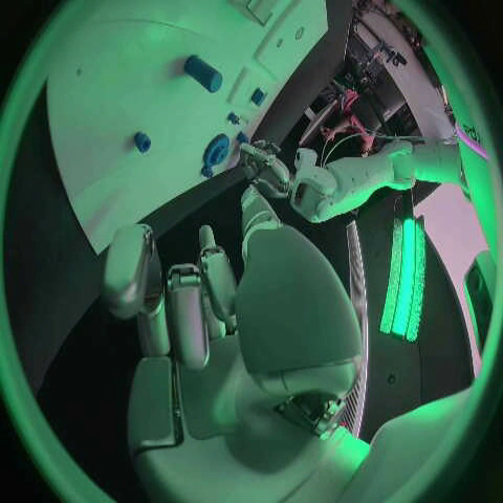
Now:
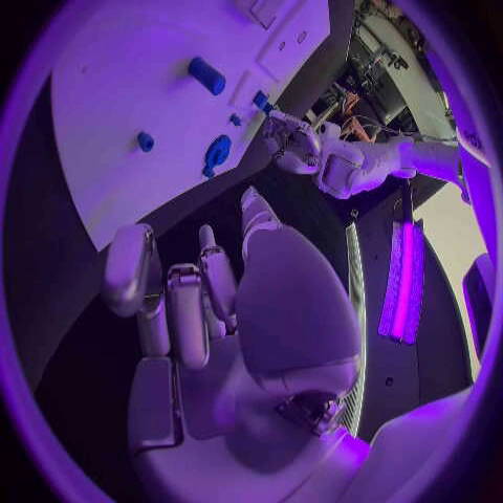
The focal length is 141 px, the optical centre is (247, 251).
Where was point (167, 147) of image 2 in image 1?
[164, 147]
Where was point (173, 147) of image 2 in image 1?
[171, 147]
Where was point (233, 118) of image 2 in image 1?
[231, 117]
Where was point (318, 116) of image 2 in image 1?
[316, 114]
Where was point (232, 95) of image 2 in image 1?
[229, 93]
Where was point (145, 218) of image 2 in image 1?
[144, 219]
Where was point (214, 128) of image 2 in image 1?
[212, 127]
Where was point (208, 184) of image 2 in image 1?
[207, 184]
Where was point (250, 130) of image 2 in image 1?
[249, 129]
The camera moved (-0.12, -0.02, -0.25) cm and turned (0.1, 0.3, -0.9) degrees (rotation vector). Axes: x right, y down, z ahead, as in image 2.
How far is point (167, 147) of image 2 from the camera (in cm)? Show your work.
Same point in image 1: (164, 147)
Lens distortion: too large to triangulate
Estimated depth ≈ 14.0 cm
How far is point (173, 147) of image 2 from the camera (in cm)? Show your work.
Same point in image 1: (171, 147)
Lens distortion: too large to triangulate
Estimated depth ≈ 15.0 cm
